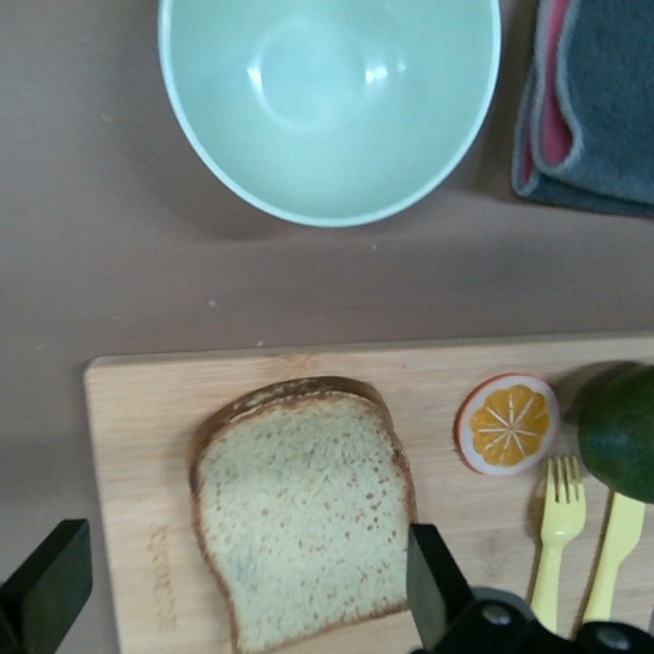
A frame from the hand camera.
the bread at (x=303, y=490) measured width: 11.0 cm
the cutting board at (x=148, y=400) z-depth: 25.9 cm
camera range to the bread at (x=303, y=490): 27.0 cm
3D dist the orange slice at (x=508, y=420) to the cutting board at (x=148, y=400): 18.5 cm
